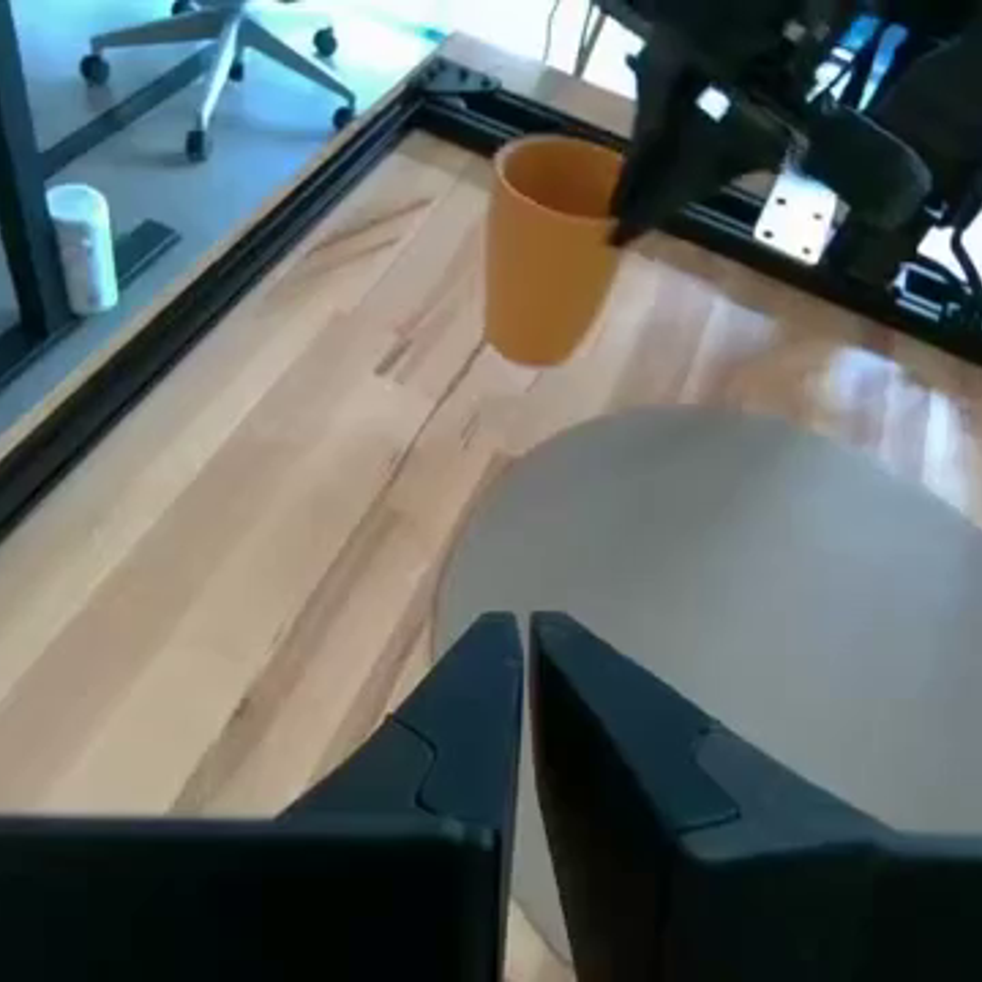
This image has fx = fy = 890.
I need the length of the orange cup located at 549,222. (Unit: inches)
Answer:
4.6 in
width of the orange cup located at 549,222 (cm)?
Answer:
6.7 cm
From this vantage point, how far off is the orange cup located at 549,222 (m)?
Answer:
0.417 m
